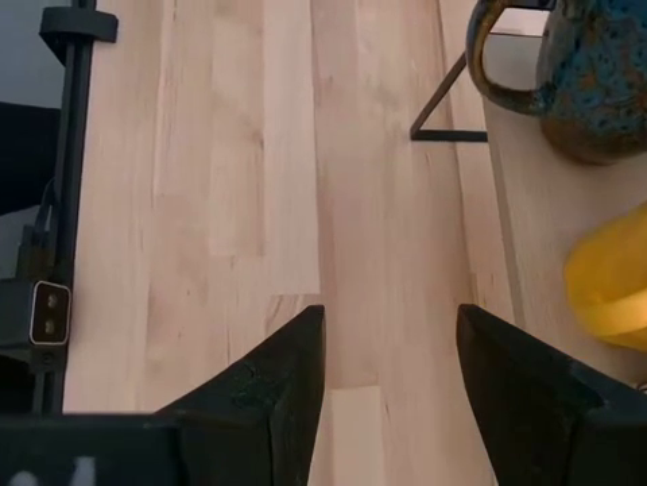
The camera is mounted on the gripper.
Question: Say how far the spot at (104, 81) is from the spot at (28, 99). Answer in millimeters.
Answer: 62 mm

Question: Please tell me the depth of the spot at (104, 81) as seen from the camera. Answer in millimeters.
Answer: 402 mm

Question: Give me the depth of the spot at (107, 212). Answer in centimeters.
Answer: 37.3 cm

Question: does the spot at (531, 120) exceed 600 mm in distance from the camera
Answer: No

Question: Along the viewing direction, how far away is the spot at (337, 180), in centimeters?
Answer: 40.1 cm

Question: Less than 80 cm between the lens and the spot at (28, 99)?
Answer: Yes

